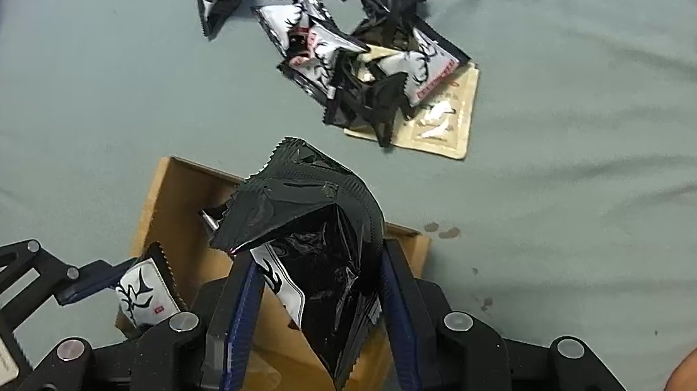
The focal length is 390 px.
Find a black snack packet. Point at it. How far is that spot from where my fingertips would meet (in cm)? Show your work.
Where the fingertips would meet: pixel (322, 257), depth ~ 12.9 cm
Black snack packet: pixel (314, 259), depth ~ 9.8 cm
Forward = object depth - fingertip depth = 9.8 - 12.9 = -3.1 cm
Right of the fingertips ~ -0.2 cm
Down from the fingertips ~ -0.8 cm
Distance = sqrt(forward**2 + right**2 + down**2) = sqrt((-3.1)**2 + (-0.2)**2 + (-0.8)**2) = 3.2 cm
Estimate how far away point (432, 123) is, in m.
0.286
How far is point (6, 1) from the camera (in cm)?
44.9
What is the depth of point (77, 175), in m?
0.341
